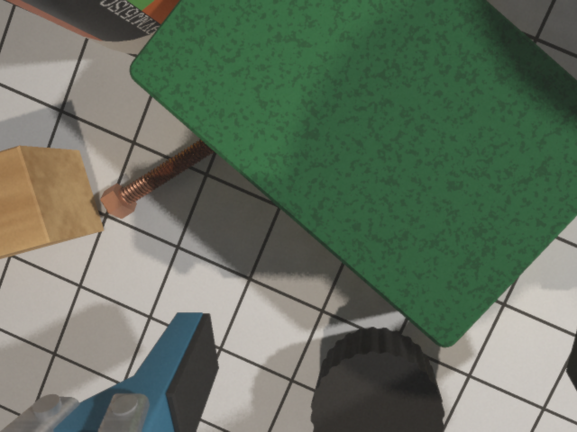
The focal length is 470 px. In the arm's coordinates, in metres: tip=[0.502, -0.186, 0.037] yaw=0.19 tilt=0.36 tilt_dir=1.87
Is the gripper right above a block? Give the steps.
Block: at (23, 202)
Spot straight below the gripper: (388, 306)
Gap right in the picture ≈ -0.103 m
Gap up in the picture ≈ 0.035 m
Picture right, in the arm's axes = (cos(yaw), sin(yaw)) = (cos(0.19), sin(0.19)) = (0.982, 0.189)
Picture up, in the arm's axes = (-sin(yaw), cos(yaw)) = (-0.189, 0.982)
Move = gap right × picture right + gap up × picture up = -0.103 × (0.982, 0.189) + 0.035 × (-0.189, 0.982) = (-0.108, 0.015) m
Goal = tip + move = (0.502, -0.186) + (-0.108, 0.015) = (0.394, -0.171) m
Length of the move = √((-0.108)² + 0.015²) = 0.109 m
Lined up (within 0.02 m)? 0.109 ≥ 0.02, so no
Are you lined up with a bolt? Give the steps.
Bolt: at (133, 192)
Spot straight below the gripper: (388, 306)
Gap right in the picture ≈ -0.082 m
Gap up in the picture ≈ 0.037 m
Picture right, in the arm's axes = (cos(yaw), sin(yaw)) = (cos(0.19), sin(0.19)) = (0.982, 0.189)
Picture up, in the arm's axes = (-sin(yaw), cos(yaw)) = (-0.189, 0.982)
Move = gap right × picture right + gap up × picture up = -0.082 × (0.982, 0.189) + 0.037 × (-0.189, 0.982) = (-0.088, 0.021) m
Goal = tip + move = (0.502, -0.186) + (-0.088, 0.021) = (0.414, -0.165) m
Length of the move = √((-0.088)² + 0.021²) = 0.090 m
Lined up (within 0.02 m)? 0.090 ≥ 0.02, so no
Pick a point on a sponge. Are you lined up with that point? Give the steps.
Sponge: at (394, 136)
Spot straight below the gripper: (388, 306)
Gap right in the picture ≈ -0.001 m
Gap up in the picture ≈ 0.052 m
Picture right, in the arm's axes = (cos(yaw), sin(yaw)) = (cos(0.19), sin(0.19)) = (0.982, 0.189)
Picture up, in the arm's axes = (-sin(yaw), cos(yaw)) = (-0.189, 0.982)
Move = gap right × picture right + gap up × picture up = -0.001 × (0.982, 0.189) + 0.052 × (-0.189, 0.982) = (-0.011, 0.051) m
Goal = tip + move = (0.502, -0.186) + (-0.011, 0.051) = (0.491, -0.135) m
Length of the move = √((-0.011)² + 0.051²) = 0.052 m
Lined up (within 0.02 m)? 0.052 ≥ 0.02, so no
